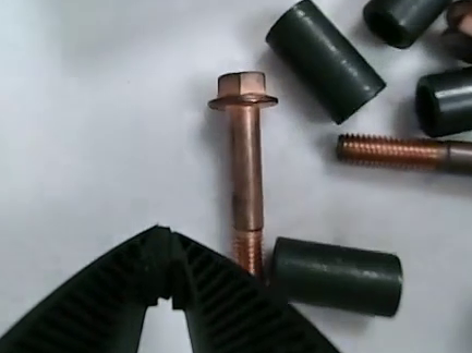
Before I go further, how long is the short sleeve near column 336, row 277? [centimetres]
3.7cm
From end to end, how long is the slanted sleeve near column 326, row 58? [centimetres]
3.5cm
How wide should I open the fingers to get around the short sleeve near column 336, row 277? [centimetres]
1.8cm
How long would a straight line from the slanted sleeve near column 326, row 58 to the flanged bolt near column 247, row 166 be? [centimetres]
3.9cm
How far is the flanged bolt near column 247, row 166 from where the picture was taken? [centimetres]
15.0cm
